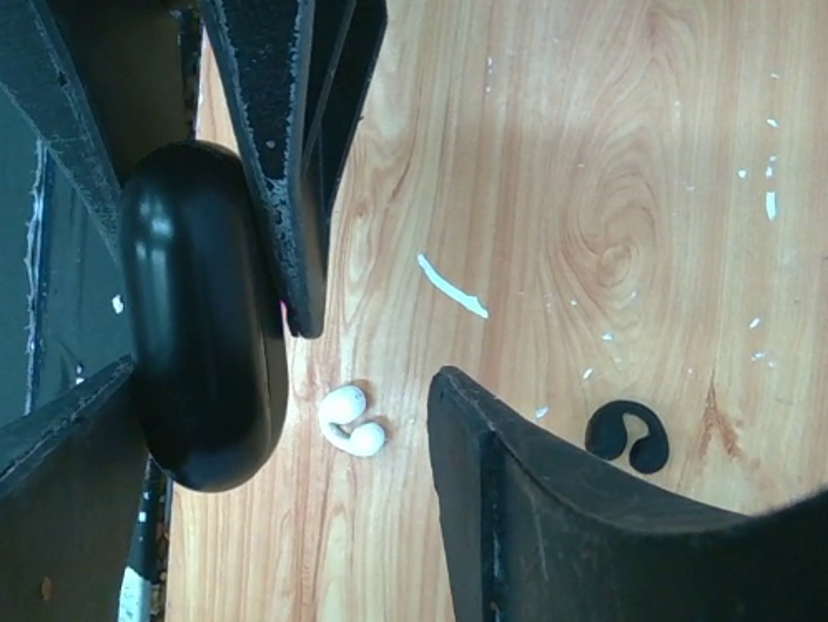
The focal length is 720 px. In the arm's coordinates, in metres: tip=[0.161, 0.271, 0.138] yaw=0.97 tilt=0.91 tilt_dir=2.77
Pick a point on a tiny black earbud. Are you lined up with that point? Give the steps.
Tiny black earbud: at (606, 436)
Spot straight below the gripper: (288, 376)
Gap right in the image: about 0.071 m
Gap up in the image: about -0.031 m
Image right, in the arm's axes = (cos(yaw), sin(yaw)) = (cos(0.97), sin(0.97)) = (0.565, 0.825)
Image up, in the arm's axes = (-sin(yaw), cos(yaw)) = (-0.825, 0.565)
Move = gap right * image right + gap up * image up = 0.071 * (0.565, 0.825) + (-0.031) * (-0.825, 0.565) = (0.066, 0.041) m
Goal = tip + move = (0.161, 0.271) + (0.066, 0.041) = (0.227, 0.312) m
Distance to move = sqrt(0.066^2 + 0.041^2) = 0.078 m
Lined up (within 0.02 m)? 0.078 >= 0.02, so no
